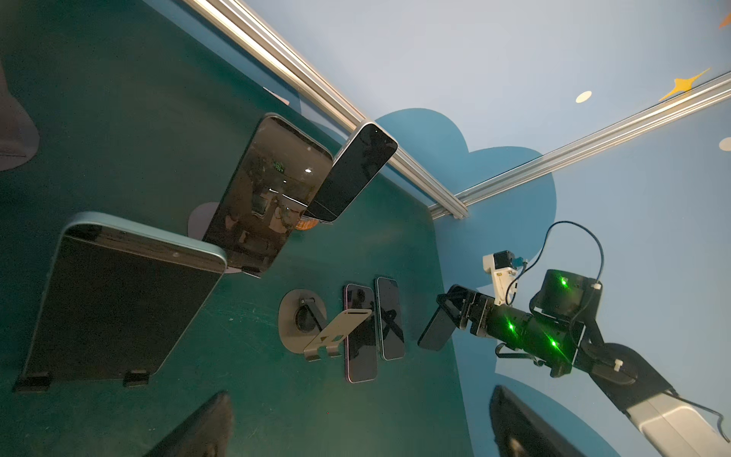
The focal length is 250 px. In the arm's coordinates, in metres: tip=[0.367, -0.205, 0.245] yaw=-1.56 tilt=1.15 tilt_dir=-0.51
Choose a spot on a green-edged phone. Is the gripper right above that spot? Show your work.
Green-edged phone: at (119, 300)
Where the gripper would land: (167, 394)
Offset right in the picture ≈ -0.063 m
Offset up in the picture ≈ 0.047 m
Picture right, in the arm's axes = (cos(yaw), sin(yaw)) = (cos(-1.56), sin(-1.56)) = (0.011, -1.000)
Picture up, in the arm's axes = (-sin(yaw), cos(yaw)) = (1.000, 0.011)
Move = offset right × picture right + offset up × picture up = -0.063 × (0.011, -1.000) + 0.047 × (1.000, 0.011) = (0.046, 0.064) m
Goal = tip + move = (0.367, -0.205) + (0.046, 0.064) = (0.413, -0.141) m
Distance to move = √(0.046² + 0.064²) = 0.079 m
Lined up (within 0.02 m)? 0.079 ≥ 0.02, so no
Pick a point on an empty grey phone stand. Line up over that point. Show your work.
Empty grey phone stand: at (313, 324)
Where the gripper would land: (167, 394)
Offset right in the picture ≈ 0.153 m
Offset up in the picture ≈ 0.077 m
Picture right, in the arm's axes = (cos(yaw), sin(yaw)) = (cos(-1.56), sin(-1.56)) = (0.011, -1.000)
Picture up, in the arm's axes = (-sin(yaw), cos(yaw)) = (1.000, 0.011)
Move = offset right × picture right + offset up × picture up = 0.153 × (0.011, -1.000) + 0.077 × (1.000, 0.011) = (0.079, -0.152) m
Goal = tip + move = (0.367, -0.205) + (0.079, -0.152) = (0.446, -0.357) m
Distance to move = √(0.079² + (-0.152)²) = 0.171 m
Already lined up (within 0.02 m)? 0.171 ≥ 0.02, so no
